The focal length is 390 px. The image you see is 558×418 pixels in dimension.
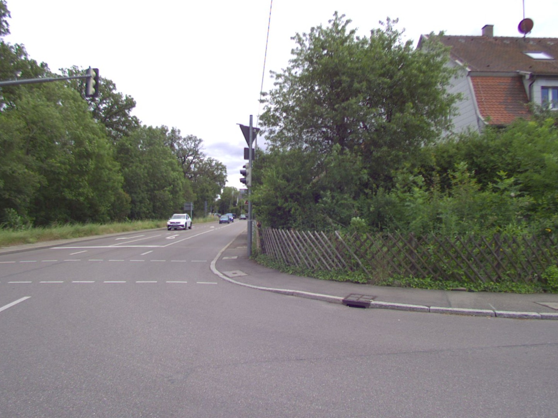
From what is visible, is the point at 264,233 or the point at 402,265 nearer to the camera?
the point at 402,265

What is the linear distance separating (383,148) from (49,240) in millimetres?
18441

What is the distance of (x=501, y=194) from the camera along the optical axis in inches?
384

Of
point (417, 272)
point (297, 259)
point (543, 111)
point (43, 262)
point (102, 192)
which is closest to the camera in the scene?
point (417, 272)

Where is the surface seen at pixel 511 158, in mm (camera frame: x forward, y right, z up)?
(11567, 6586, 1416)

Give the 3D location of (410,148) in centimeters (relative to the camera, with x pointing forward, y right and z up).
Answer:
(1144, 375, 171)

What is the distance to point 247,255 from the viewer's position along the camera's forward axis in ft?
45.5

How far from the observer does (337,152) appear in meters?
12.6

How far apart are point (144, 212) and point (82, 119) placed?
17815mm

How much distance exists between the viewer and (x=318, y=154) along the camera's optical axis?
36.4 ft

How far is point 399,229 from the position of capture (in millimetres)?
9747

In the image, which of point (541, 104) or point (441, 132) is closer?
point (441, 132)

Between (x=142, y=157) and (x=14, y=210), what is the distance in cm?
2975

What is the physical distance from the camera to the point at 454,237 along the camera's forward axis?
8.82 m

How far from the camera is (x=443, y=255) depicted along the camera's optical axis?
817 cm

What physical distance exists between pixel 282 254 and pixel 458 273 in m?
4.26

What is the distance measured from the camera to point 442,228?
9276mm

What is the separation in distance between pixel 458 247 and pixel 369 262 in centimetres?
176

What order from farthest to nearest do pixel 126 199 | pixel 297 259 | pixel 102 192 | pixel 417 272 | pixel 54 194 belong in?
1. pixel 126 199
2. pixel 102 192
3. pixel 54 194
4. pixel 297 259
5. pixel 417 272

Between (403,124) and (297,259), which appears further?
(403,124)

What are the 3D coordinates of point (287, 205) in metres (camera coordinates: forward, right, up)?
(11.17, 0.23, 0.10)

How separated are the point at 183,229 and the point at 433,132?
1210 inches

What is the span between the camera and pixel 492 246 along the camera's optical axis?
25.9 feet
